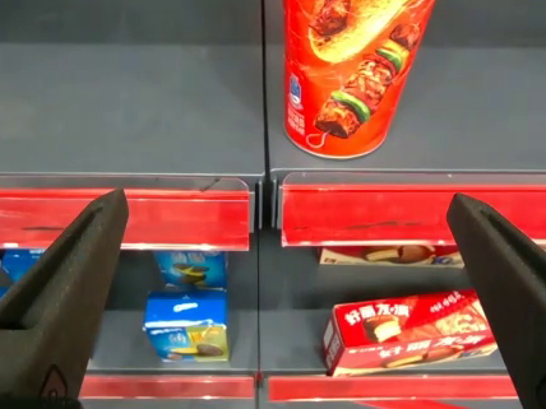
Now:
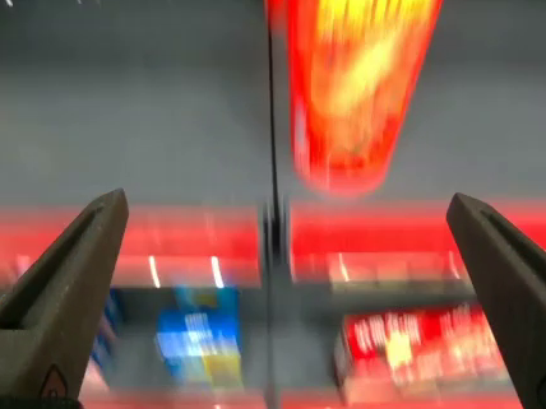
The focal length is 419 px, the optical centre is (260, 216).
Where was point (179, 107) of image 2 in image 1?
[162, 72]
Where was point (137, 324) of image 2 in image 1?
[121, 301]
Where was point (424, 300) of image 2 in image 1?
[414, 278]
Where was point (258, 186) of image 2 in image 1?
[247, 157]
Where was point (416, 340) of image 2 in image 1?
[403, 316]
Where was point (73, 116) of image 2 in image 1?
[47, 80]
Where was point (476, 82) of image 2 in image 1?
[476, 50]
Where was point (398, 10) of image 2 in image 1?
out of view
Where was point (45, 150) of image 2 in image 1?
[17, 117]
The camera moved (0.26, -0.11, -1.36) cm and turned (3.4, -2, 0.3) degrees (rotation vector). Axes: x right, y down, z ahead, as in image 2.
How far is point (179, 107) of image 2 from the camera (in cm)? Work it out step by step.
Same point in image 1: (162, 72)
Lens distortion: small
With the camera's turn undone = (162, 72) rotated by (-3.4, 2, -0.3) degrees = (178, 101)
Disparity in y = 101 − 107 = -6 px, too small to triangulate
Estimated depth ≈ 31.8 cm
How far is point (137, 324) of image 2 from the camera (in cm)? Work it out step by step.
Same point in image 1: (121, 301)
Lens distortion: small
With the camera's turn undone = (121, 301) rotated by (-3.4, 2, -0.3) degrees = (136, 327)
Disparity in y = 327 − 324 = 3 px, too small to triangulate
Estimated depth ≈ 60.9 cm
